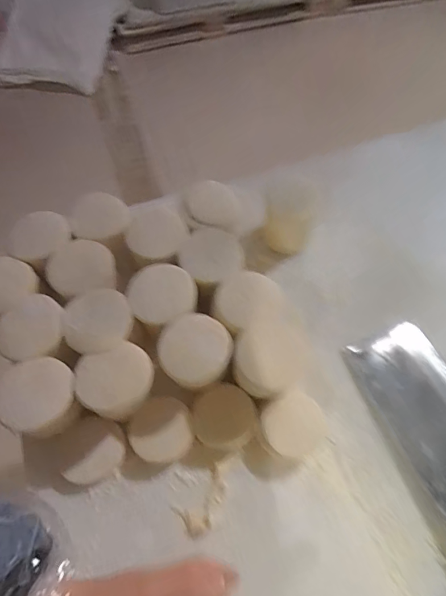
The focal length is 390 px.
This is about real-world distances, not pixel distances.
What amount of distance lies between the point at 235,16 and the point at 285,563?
1595mm

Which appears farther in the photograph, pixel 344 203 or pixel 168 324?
pixel 344 203

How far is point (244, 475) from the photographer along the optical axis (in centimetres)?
39.6

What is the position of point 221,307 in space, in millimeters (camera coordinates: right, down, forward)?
(-1, 10, 401)

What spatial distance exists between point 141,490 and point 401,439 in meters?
0.29

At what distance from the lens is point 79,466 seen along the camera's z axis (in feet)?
1.29

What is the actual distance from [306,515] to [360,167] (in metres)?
0.43

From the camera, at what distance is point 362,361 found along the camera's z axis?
463mm

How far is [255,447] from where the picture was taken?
1.296ft

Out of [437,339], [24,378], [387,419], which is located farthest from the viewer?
[437,339]

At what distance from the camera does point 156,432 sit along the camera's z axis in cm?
39.1

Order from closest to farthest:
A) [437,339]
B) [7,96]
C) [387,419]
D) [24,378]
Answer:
[24,378], [387,419], [437,339], [7,96]

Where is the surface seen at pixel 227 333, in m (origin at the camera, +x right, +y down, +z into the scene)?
(0.005, 0.035, 0.380)

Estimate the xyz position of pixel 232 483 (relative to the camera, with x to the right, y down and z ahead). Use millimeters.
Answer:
(10, 189, 395)

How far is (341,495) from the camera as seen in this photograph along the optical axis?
398 millimetres

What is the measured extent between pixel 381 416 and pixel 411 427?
33mm

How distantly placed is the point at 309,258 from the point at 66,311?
0.30 m

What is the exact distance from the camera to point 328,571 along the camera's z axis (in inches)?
14.64

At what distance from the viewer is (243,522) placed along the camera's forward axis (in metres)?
0.39

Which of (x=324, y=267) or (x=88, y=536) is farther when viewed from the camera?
(x=324, y=267)

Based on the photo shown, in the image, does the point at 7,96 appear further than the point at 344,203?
Yes

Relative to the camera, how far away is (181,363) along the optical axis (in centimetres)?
38.1

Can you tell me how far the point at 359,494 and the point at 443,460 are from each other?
0.10 m
